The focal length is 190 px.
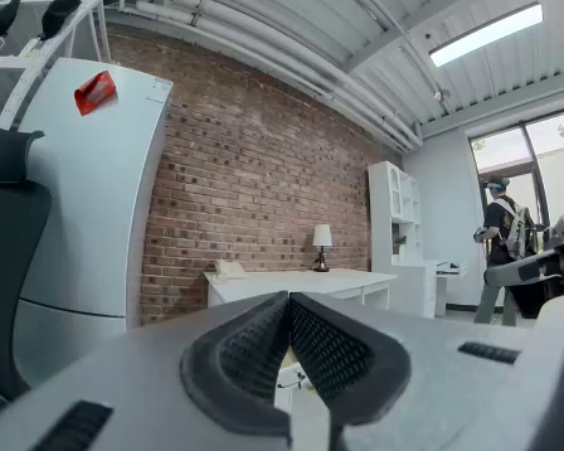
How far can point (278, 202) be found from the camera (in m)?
1.468

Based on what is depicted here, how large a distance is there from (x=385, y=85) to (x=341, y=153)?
3.638 feet

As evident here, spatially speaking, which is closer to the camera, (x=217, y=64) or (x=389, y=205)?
(x=217, y=64)

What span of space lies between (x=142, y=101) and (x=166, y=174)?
24.22 inches

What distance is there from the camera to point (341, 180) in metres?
1.887

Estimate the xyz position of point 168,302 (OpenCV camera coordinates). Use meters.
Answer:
(-0.678, 0.479, 1.025)

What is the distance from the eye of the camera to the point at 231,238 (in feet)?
4.123

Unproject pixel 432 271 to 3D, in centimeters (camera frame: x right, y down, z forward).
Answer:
(149.2, 49.7, 160.7)

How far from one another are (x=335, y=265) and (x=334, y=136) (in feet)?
4.415

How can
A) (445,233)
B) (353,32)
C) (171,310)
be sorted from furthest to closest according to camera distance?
(445,233)
(353,32)
(171,310)

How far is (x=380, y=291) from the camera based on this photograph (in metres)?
1.271

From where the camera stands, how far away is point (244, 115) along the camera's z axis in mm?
1329

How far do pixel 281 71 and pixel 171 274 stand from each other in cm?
181.4

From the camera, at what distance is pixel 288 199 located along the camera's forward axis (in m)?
1.522

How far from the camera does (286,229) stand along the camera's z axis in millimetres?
1497

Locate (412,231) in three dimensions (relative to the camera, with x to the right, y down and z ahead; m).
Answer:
(1.695, 0.108, 2.207)

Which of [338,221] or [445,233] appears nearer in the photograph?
[338,221]

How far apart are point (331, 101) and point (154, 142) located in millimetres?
1963

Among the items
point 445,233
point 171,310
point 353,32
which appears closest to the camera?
point 171,310

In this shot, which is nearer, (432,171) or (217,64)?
(217,64)

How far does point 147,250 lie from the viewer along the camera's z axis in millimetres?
982

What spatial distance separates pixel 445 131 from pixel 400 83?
48.90 inches

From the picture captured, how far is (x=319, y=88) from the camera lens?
1.583 m
